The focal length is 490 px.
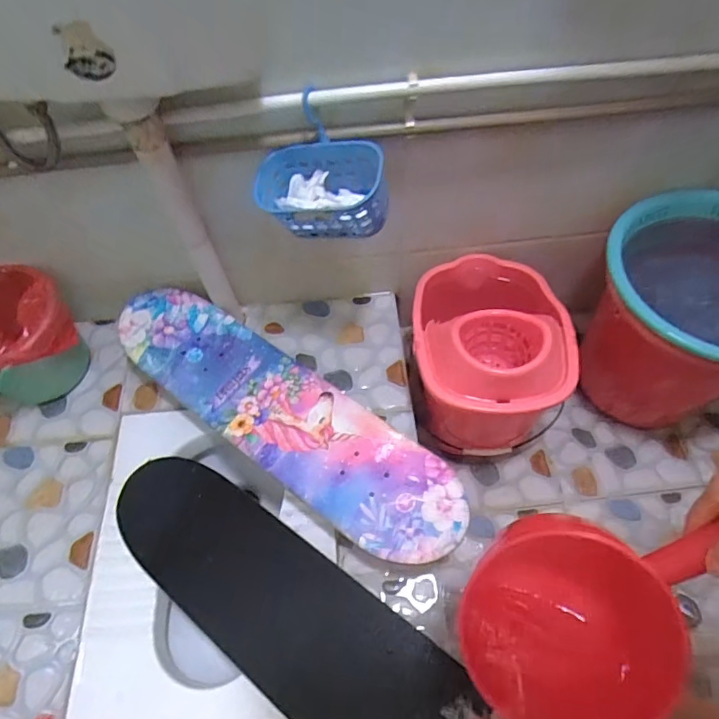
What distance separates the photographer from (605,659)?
0.55 metres

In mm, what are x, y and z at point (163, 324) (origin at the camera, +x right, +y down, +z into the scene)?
(-396, -70, 997)

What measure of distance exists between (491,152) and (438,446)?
582 mm

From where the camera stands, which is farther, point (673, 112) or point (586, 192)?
point (586, 192)

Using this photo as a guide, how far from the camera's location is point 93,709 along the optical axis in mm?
732

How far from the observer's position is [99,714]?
2.394ft

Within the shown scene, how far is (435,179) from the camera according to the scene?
871 millimetres

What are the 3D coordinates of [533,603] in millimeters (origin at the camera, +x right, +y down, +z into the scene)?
(207, 290, 585)

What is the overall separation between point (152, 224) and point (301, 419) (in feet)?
1.40

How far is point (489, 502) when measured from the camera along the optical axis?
1033 mm

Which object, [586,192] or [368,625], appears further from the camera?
[586,192]

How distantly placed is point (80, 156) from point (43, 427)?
21.66 inches

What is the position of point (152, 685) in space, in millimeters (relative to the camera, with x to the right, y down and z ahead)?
(-316, 497, 751)

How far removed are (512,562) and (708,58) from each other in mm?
747

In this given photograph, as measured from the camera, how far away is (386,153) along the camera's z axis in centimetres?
80.6

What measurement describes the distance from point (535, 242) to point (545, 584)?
0.72 m

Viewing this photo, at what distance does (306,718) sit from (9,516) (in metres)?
0.64

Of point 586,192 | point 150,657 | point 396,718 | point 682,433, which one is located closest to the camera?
point 396,718

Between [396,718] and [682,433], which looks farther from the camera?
[682,433]

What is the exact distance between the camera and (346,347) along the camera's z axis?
1.07 m

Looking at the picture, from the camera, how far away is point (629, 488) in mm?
1037

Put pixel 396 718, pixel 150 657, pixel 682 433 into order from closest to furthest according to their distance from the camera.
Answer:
pixel 396 718 → pixel 150 657 → pixel 682 433

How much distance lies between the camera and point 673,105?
0.76 metres
